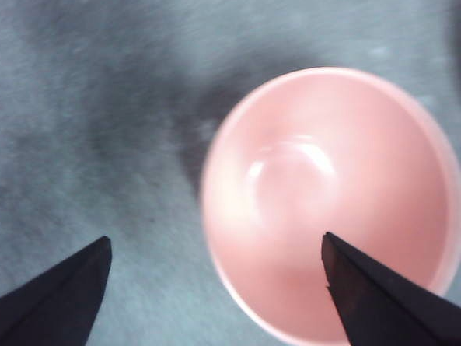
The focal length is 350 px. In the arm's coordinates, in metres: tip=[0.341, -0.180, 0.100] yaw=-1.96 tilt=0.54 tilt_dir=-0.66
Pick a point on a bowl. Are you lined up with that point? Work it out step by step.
Bowl: at (325, 149)
Spot straight below the gripper: (211, 240)
Error right in the picture ~ 0.072 m
Error up in the picture ~ 0.048 m
Picture right, in the arm's axes = (cos(yaw), sin(yaw)) = (cos(-1.96), sin(-1.96)) = (-0.379, -0.925)
Picture up, in the arm's axes = (-sin(yaw), cos(yaw)) = (0.925, -0.379)
Move = error right * picture right + error up * picture up = 0.072 * (-0.379, -0.925) + 0.048 * (0.925, -0.379) = (0.017, -0.085) m
New position = tip + move = (0.341, -0.180) + (0.017, -0.085) = (0.358, -0.265) m
Length of the move = sqrt(0.017**2 + (-0.085)**2) = 0.087 m
Lined up (within 0.02 m)? 0.087 >= 0.02, so no
